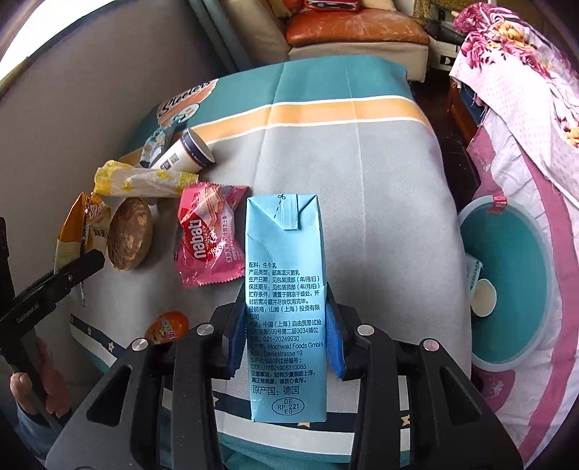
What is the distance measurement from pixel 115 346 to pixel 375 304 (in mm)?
326

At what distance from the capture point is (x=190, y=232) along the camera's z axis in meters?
0.20

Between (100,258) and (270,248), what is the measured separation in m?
0.16

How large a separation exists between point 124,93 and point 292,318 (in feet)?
2.42

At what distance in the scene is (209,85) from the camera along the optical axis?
1.251 ft

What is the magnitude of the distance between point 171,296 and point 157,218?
0.12 metres

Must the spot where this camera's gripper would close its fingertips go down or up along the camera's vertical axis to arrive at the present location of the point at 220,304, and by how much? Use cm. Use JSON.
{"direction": "down", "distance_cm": 3.1}

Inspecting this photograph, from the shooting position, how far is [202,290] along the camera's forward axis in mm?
210

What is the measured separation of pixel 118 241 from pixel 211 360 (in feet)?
0.96

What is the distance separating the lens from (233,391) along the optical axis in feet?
0.53

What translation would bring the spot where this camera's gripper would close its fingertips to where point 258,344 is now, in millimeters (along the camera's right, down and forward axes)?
(-14, 15, -35)

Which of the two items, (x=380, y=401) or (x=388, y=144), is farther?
(x=388, y=144)

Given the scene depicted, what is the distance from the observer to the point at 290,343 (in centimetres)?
9.5

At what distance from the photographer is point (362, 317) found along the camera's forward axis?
164mm

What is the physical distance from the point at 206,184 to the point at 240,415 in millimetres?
234

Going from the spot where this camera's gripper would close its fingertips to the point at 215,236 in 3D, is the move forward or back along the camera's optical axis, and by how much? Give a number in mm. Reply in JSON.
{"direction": "forward", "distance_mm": 67}

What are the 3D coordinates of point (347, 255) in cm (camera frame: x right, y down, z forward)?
(5.4, 1.9, 18.6)

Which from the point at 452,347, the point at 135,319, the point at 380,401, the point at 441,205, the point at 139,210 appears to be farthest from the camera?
the point at 139,210

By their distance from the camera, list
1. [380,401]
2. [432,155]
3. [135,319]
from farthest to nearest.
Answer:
[135,319] > [432,155] > [380,401]

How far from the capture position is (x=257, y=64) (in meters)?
0.78

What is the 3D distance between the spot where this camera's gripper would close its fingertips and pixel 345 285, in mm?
69

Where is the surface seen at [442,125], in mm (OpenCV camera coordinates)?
(745, -513, 774)

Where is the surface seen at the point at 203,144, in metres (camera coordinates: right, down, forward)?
(-0.111, -0.121, 0.269)

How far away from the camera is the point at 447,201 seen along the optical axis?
0.18 metres

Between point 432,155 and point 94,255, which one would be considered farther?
point 432,155

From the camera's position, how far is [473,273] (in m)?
0.30

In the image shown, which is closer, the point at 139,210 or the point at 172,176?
the point at 172,176
